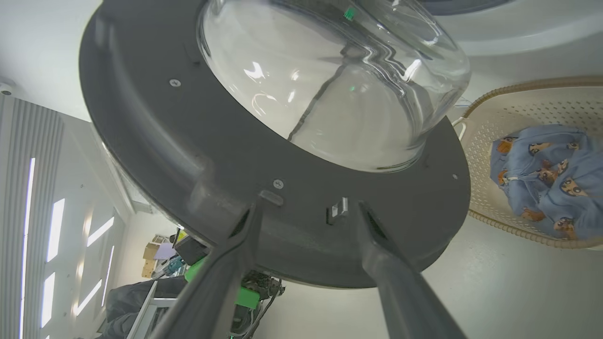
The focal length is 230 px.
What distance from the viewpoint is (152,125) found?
13.8cm

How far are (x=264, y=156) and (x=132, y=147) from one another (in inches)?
3.05

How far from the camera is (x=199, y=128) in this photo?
14.8 centimetres

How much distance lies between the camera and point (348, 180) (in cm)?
17.9

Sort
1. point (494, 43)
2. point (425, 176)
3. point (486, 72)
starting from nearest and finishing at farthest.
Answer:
point (425, 176), point (494, 43), point (486, 72)

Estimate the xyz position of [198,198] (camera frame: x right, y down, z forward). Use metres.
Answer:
(-0.057, 0.016, 0.130)

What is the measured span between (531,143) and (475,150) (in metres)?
0.111

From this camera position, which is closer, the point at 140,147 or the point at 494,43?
the point at 140,147

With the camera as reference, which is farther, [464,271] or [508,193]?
[464,271]

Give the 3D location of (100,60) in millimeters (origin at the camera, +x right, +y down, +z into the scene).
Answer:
(-132, -72, 147)

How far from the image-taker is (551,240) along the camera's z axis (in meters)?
0.283

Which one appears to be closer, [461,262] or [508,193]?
[508,193]

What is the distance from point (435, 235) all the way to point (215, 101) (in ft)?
0.647

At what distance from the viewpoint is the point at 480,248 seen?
45.2 cm

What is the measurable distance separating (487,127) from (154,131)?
56.0cm

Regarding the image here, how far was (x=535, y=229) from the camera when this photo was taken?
351 mm

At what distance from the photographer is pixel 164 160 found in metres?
0.136

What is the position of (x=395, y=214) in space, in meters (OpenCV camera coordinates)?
(0.073, 0.035, 0.182)

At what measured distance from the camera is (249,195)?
0.139 meters

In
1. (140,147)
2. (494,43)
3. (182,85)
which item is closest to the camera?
(140,147)

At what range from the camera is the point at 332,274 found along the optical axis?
5.49 inches

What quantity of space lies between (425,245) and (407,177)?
0.196 feet

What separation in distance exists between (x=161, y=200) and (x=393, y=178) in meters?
0.173
